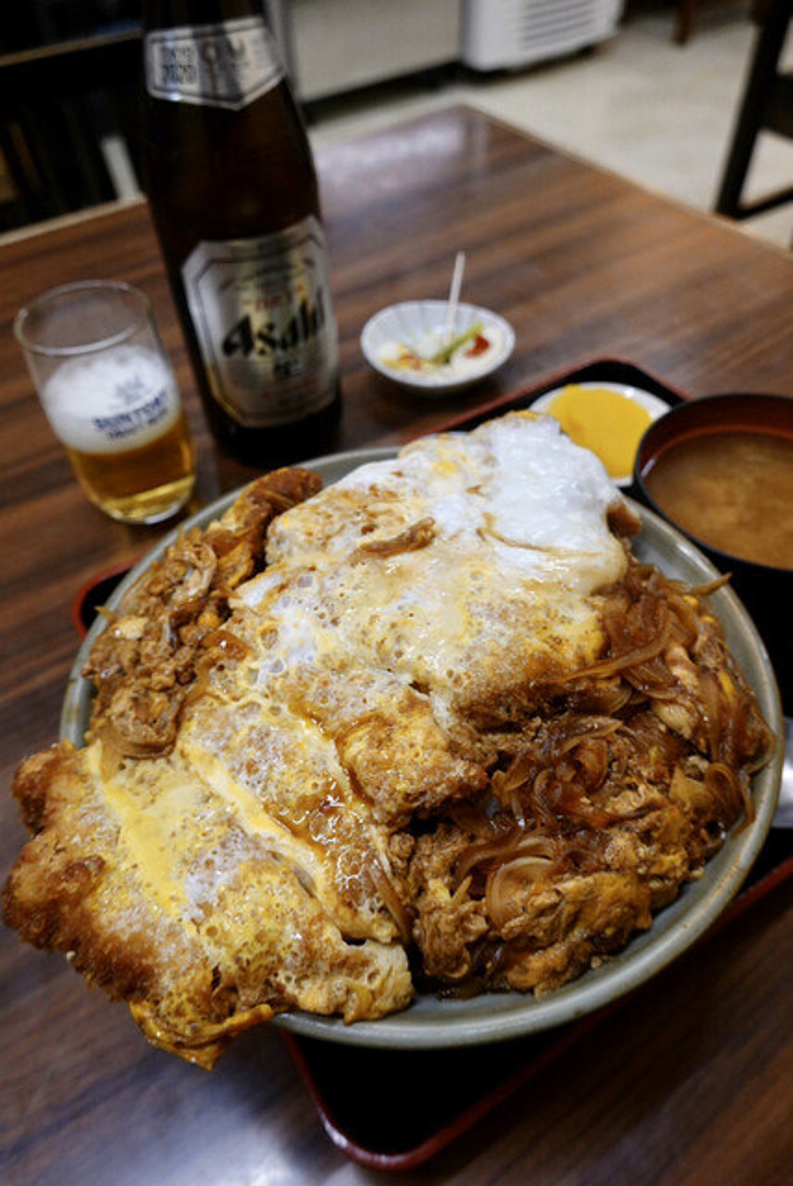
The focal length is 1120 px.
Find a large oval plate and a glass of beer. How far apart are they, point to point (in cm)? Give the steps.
Large oval plate: pixel (640, 949), depth ~ 34.1 cm
Glass of beer: pixel (110, 397), depth ~ 49.5 cm
Difference in the image plane ~ 27.9 cm
Depth difference = 49.5 - 34.1 = 15.4 cm
Total distance = sqrt(difference in the image plane**2 + depth difference**2) = sqrt(27.9**2 + 15.4**2) = 31.9 cm
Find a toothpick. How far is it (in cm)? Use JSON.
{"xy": [454, 295], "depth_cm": 61.6}
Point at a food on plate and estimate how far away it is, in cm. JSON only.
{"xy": [445, 353], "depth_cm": 59.8}
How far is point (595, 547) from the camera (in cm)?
37.9
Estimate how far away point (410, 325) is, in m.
0.627
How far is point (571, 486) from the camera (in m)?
0.392
